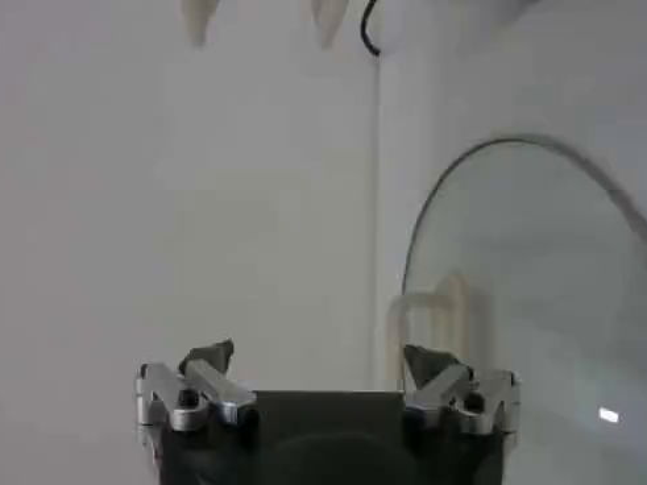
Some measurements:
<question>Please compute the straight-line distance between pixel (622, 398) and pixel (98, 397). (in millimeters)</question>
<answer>The distance is about 498 millimeters.</answer>
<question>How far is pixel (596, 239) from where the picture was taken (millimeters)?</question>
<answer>Looks like 208 millimeters.</answer>
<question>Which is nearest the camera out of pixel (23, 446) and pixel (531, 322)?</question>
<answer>Pixel (531, 322) is closer.</answer>
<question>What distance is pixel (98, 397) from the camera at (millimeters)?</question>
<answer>The depth is 484 millimeters.</answer>
